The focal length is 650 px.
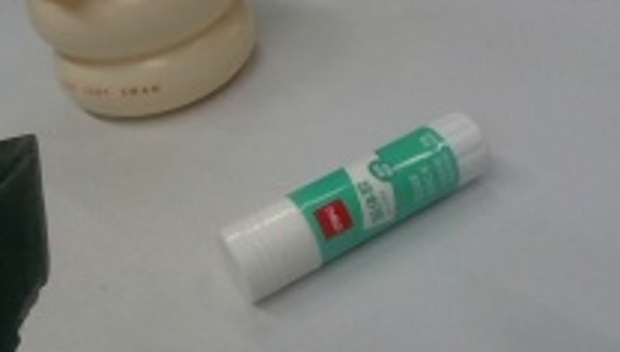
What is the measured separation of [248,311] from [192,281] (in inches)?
1.00

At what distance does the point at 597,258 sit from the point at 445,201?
52 mm

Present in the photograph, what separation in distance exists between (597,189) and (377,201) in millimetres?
78

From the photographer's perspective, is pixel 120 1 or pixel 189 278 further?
pixel 120 1

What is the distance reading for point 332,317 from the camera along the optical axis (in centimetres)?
20.5

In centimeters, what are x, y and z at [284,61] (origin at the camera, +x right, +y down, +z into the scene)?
(-1.3, -5.8, 32.4)

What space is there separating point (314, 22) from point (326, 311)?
190 mm

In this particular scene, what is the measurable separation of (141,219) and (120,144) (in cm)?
5.5

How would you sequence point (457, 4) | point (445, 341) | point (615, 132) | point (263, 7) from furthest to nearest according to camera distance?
point (263, 7)
point (457, 4)
point (615, 132)
point (445, 341)

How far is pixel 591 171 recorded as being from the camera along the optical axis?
0.233 m

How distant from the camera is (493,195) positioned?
0.232 metres

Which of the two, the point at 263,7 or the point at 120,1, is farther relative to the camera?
the point at 263,7

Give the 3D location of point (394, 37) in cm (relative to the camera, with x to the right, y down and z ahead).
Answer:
(4.2, -7.0, 32.3)

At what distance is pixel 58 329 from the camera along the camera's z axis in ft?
0.715

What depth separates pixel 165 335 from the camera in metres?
0.210

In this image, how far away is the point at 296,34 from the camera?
341 mm

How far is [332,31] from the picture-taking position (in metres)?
0.338

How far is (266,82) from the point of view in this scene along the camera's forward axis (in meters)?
0.311

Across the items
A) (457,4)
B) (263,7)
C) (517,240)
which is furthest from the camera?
(263,7)

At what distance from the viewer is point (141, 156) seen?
0.283m

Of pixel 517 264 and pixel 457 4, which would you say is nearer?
pixel 517 264

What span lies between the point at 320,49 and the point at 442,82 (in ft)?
0.230

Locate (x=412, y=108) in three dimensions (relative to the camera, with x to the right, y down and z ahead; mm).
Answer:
(44, -29, 278)
